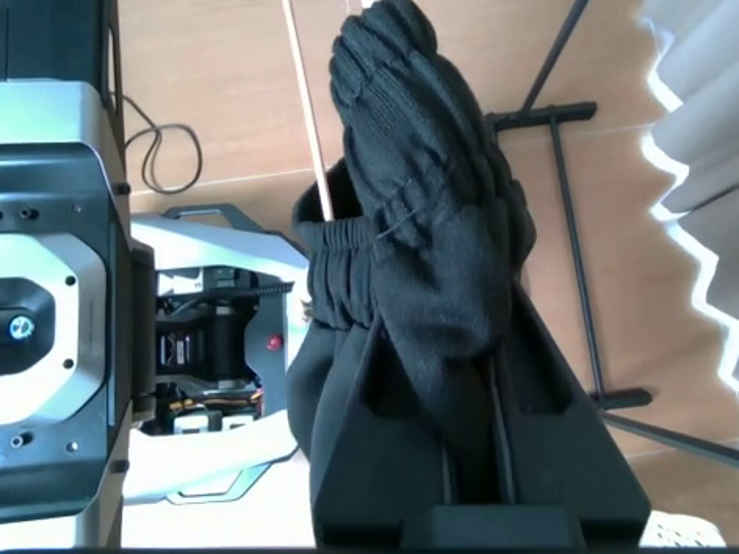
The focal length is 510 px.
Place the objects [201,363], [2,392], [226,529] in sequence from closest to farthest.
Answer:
[2,392]
[201,363]
[226,529]

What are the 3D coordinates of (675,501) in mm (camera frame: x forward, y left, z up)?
(1183, -761, -561)

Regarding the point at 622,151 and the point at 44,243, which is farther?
the point at 622,151

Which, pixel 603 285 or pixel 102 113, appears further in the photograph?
pixel 603 285

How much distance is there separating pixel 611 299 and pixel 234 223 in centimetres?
95.2

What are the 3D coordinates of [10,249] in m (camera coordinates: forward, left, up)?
(0.411, 0.281, 0.021)

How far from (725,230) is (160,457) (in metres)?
1.364

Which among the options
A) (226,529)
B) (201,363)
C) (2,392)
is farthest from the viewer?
(226,529)

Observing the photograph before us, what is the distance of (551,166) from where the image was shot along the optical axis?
133.0 cm

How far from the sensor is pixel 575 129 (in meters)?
1.341

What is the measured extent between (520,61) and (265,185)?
2.586ft

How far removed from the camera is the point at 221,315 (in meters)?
1.091

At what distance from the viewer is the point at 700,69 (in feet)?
3.801

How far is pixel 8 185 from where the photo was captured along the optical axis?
428 millimetres

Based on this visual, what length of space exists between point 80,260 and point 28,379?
9.8 centimetres

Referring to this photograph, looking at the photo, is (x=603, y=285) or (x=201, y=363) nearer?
(x=201, y=363)

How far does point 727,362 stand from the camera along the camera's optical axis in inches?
47.63

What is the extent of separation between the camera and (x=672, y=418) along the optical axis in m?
1.211

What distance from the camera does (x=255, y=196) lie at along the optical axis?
1.380 meters

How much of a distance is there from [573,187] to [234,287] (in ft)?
2.967

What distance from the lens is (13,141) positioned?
409 mm

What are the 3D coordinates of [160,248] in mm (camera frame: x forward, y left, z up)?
(1114, 448, 62)

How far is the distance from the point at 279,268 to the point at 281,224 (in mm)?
315
